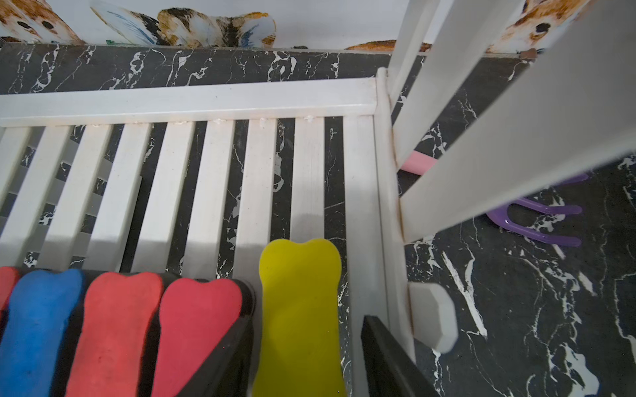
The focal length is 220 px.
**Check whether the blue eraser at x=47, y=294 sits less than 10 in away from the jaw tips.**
Yep.

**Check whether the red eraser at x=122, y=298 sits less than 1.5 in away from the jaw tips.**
Nope.

